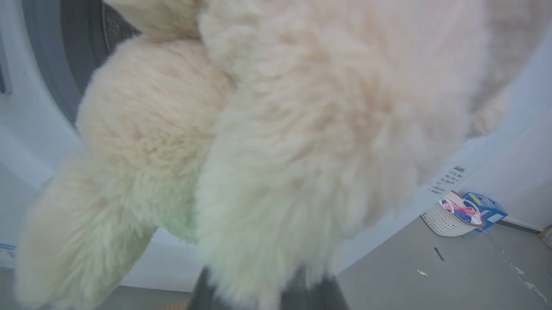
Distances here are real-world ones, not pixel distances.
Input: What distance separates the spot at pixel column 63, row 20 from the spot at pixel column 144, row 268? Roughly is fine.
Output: 374 mm
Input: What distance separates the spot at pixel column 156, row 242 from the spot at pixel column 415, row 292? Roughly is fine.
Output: 872 mm
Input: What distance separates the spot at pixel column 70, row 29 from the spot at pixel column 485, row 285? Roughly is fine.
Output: 1553 mm
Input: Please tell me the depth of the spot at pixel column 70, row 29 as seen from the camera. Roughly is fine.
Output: 156 mm
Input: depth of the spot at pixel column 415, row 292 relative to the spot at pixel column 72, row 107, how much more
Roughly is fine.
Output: 526 mm
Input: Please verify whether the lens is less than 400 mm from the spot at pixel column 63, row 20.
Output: yep
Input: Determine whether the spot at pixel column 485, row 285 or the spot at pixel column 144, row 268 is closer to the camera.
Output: the spot at pixel column 144, row 268
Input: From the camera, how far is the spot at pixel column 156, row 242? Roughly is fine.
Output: 304 mm
